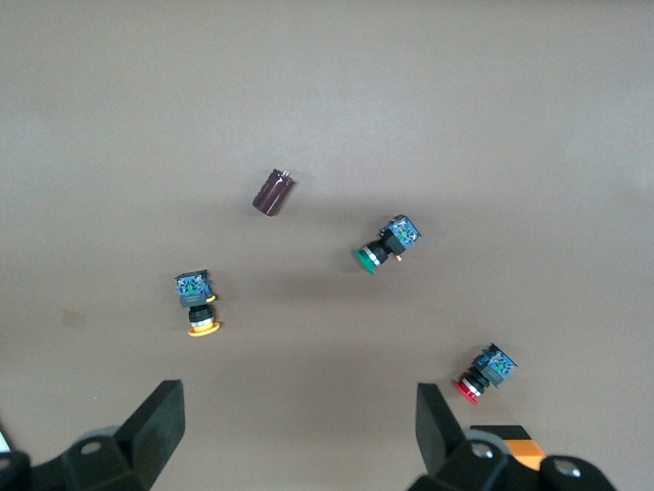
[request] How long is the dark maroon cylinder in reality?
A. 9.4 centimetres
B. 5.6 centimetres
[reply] B
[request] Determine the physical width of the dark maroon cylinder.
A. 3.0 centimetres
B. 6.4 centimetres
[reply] A
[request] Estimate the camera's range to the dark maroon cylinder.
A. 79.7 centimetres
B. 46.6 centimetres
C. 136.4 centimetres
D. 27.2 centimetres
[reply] B
